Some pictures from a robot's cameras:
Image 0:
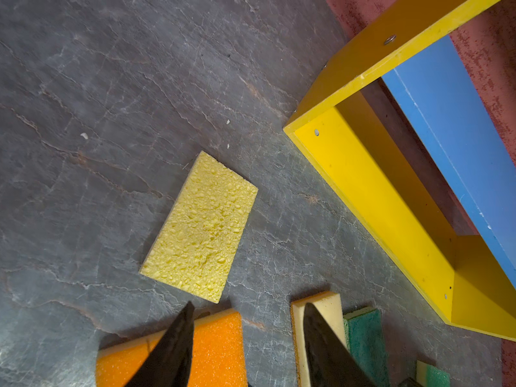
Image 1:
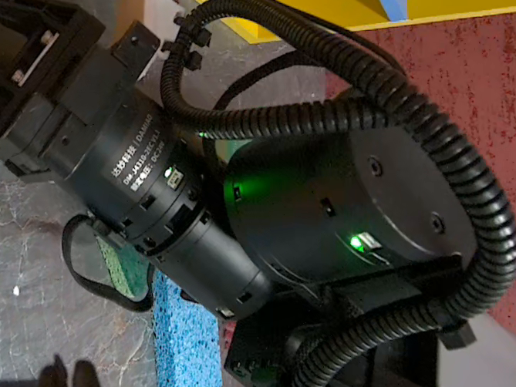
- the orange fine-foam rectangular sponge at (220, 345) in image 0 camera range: 19.4 cm
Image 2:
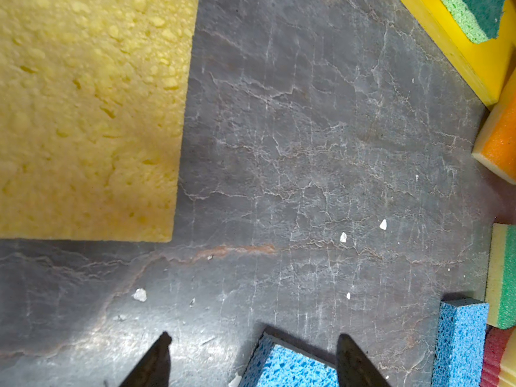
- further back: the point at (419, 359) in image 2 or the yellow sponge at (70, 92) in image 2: The point at (419, 359) in image 2
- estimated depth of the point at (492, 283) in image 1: 19.6 cm
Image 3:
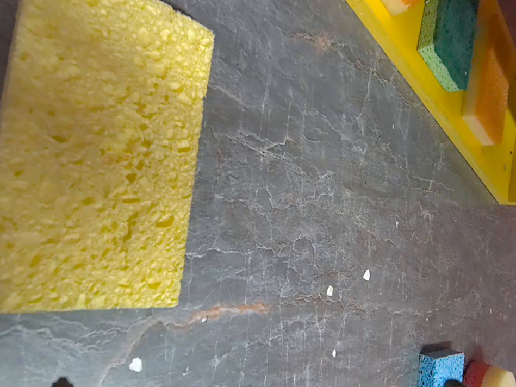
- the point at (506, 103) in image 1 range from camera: 85.0 cm
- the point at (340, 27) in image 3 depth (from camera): 26.4 cm
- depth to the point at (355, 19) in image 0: 46.1 cm
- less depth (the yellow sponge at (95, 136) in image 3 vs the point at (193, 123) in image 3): The yellow sponge at (95, 136) in image 3
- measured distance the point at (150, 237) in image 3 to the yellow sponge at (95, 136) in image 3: 4.3 cm
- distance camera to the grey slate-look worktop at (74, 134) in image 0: 17.8 cm
